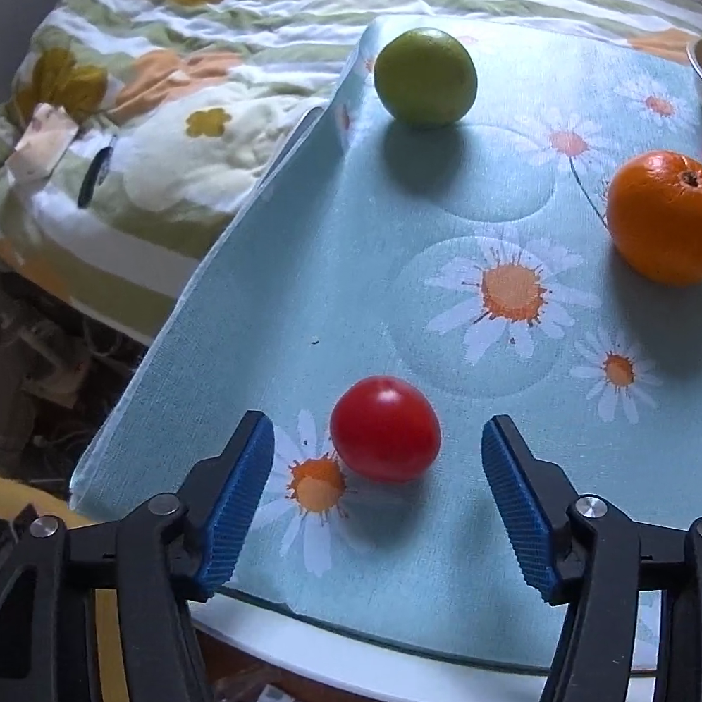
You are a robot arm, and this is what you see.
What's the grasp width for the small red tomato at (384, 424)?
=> Roughly 0.033m
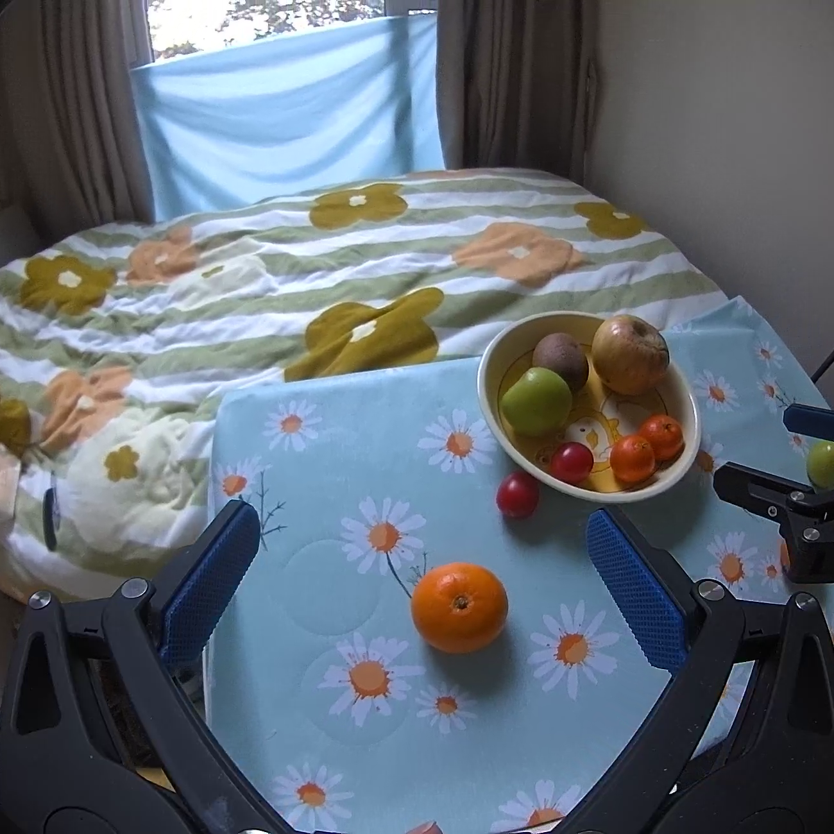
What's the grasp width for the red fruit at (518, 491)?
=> Roughly 0.030m
